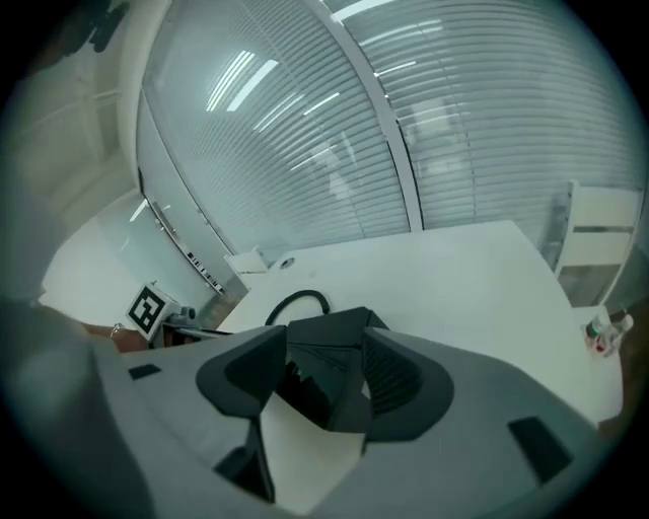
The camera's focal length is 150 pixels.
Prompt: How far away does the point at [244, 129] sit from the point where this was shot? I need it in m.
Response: 0.410m

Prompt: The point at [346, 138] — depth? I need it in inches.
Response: 13.4in

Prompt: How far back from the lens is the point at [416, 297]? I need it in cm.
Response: 24.1cm

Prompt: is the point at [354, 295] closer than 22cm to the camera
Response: Nope

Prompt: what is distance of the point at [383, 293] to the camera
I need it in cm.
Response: 28.2cm

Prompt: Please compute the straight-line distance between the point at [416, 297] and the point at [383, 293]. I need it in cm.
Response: 6.1cm

